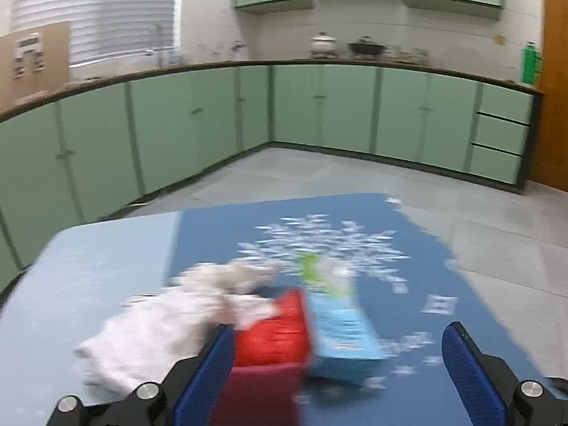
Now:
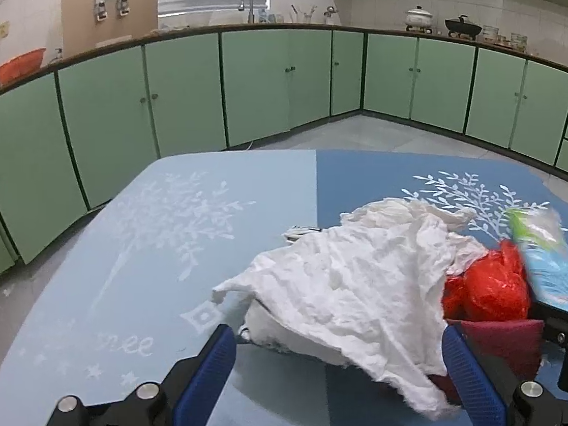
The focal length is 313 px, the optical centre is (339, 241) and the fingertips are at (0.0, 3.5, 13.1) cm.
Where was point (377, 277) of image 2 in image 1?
[163, 336]
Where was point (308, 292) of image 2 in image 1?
[119, 349]
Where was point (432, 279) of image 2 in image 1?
[196, 337]
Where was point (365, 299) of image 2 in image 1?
[149, 353]
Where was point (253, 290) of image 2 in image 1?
[90, 349]
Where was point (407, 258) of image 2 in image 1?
[182, 321]
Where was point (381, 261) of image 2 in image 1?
[168, 324]
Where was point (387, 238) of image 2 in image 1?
[174, 306]
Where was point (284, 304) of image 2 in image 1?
[104, 358]
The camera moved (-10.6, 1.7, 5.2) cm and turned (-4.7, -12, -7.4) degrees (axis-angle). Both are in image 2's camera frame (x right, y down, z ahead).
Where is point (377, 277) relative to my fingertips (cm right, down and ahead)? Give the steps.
Same point in image 1: (163, 336)
Lens distortion: too large to triangulate
Depth by eye ≈ 14.7 cm
Right of the camera = (x − centre x) × depth / focal length = (377 − 339) × 14.7 / 313 = 1.8 cm
Down from the camera = (y − centre y) × depth / focal length = (277 − 241) × 14.7 / 313 = 1.7 cm
From the fingertips = (right, down, depth) − fingertips = (1.8, 1.7, 14.7) − (0.0, 3.5, 13.1) = (1.8, -1.8, 1.6) cm
If I closed now, would that point be between the fingertips? no
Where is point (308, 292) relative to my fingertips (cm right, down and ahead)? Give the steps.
Same point in image 1: (119, 349)
Lens distortion: too large to triangulate
Depth by eye ≈ 14.3 cm
Right of the camera = (x − centre x) × depth / focal length = (308 − 339) × 14.3 / 313 = -1.4 cm
Down from the camera = (y − centre y) × depth / focal length = (292 − 241) × 14.3 / 313 = 2.3 cm
From the fingertips = (right, down, depth) − fingertips = (-1.4, 2.3, 14.3) − (0.0, 3.5, 13.1) = (-1.4, -1.2, 1.2) cm
If I closed now, would that point be between the fingertips? no
